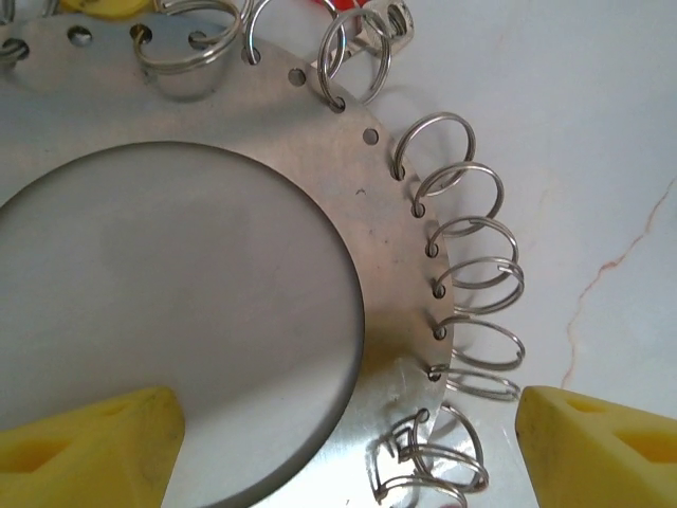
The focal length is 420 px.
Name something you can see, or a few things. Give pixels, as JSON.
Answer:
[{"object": "keyring", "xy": [441, 321]}]

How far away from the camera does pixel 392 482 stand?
0.361 ft

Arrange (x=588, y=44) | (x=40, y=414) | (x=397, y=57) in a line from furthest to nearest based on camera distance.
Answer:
(x=588, y=44) > (x=397, y=57) > (x=40, y=414)

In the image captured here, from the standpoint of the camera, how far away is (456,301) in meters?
0.12

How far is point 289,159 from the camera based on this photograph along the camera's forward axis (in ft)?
0.32

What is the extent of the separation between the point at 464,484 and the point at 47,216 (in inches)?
4.93

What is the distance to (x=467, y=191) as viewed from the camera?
0.12 m

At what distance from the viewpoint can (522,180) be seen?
0.12 metres

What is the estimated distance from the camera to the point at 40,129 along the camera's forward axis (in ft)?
0.27

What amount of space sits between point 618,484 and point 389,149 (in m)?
0.08

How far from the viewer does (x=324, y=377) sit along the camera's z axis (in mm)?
103

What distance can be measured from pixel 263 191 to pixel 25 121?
0.05 meters

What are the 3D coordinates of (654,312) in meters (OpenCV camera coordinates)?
(0.111, 0.021, 0.145)

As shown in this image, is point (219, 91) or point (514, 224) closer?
point (219, 91)

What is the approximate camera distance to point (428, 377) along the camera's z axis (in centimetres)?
11.3

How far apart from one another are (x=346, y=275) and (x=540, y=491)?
2.43 inches

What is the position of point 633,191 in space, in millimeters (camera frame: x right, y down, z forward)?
(99, -21, 139)

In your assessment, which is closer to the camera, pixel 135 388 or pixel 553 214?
pixel 135 388
